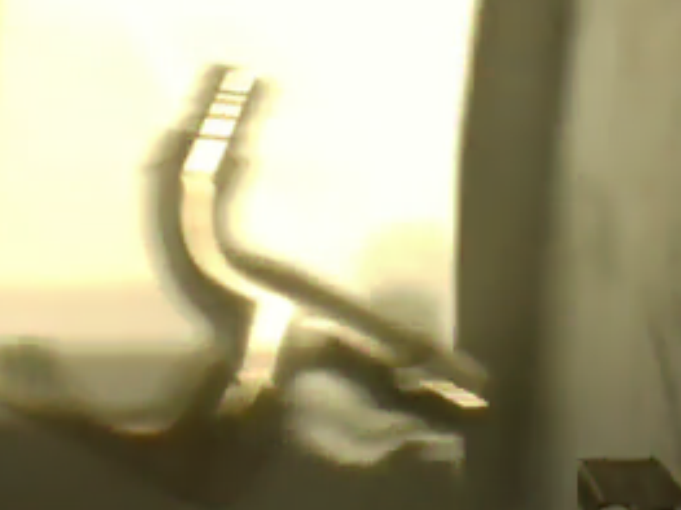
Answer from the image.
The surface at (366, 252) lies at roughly 30.4 cm from the camera.
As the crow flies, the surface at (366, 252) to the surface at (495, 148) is 4.6 cm.
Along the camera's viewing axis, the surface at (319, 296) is 30.0 cm out.
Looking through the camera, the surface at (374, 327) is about 30.5 cm away.
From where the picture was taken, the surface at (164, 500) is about 29.4 cm away.
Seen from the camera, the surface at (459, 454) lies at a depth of 31.4 cm.
